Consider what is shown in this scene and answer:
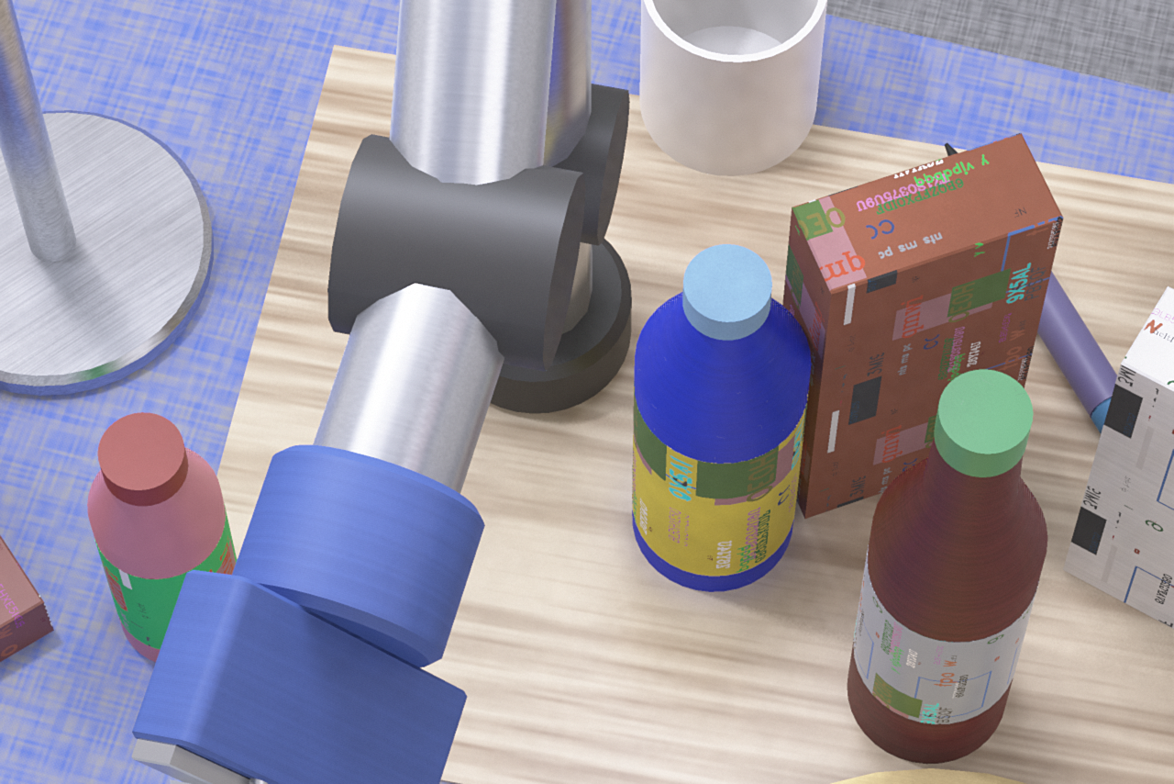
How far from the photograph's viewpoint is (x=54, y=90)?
4.764 ft

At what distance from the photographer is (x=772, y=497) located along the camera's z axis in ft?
4.224

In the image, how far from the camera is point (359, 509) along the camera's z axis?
947 mm

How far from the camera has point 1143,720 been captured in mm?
1322

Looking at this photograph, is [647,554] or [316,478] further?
[647,554]

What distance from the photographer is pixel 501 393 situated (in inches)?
53.82

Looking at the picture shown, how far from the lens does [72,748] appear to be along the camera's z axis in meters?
1.321

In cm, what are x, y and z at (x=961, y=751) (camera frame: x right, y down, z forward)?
(13.9, 13.3, 130.9)

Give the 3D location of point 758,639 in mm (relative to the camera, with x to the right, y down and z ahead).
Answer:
(65, 93, 1338)

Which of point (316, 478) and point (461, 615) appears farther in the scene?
point (461, 615)

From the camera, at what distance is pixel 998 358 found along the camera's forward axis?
1.294m

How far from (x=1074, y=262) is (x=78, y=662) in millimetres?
423

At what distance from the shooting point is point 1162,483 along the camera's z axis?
1.250m

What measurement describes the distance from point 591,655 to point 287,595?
401 mm

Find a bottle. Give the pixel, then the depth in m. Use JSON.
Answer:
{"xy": [154, 522], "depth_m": 1.237}

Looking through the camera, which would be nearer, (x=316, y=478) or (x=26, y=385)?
(x=316, y=478)

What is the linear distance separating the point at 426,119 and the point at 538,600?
0.398m

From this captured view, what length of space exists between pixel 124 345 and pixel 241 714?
0.472 meters
